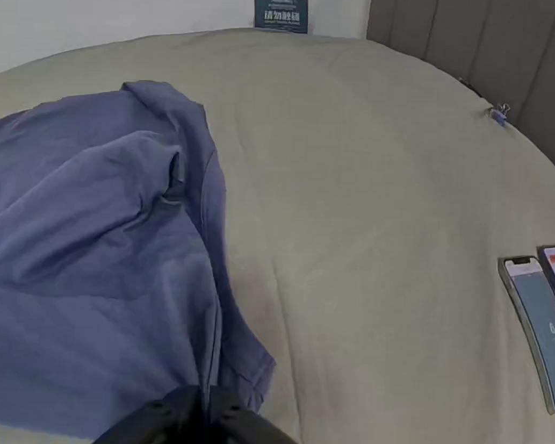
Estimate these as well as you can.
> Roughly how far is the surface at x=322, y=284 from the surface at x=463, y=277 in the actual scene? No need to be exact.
My estimate is 120 mm.
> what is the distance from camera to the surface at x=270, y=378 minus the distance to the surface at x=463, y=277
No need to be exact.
Looks like -67 mm.
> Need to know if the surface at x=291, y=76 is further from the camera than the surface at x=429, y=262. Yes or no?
yes
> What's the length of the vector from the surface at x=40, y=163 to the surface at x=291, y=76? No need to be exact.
approx 368 mm
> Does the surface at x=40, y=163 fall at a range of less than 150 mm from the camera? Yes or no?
no
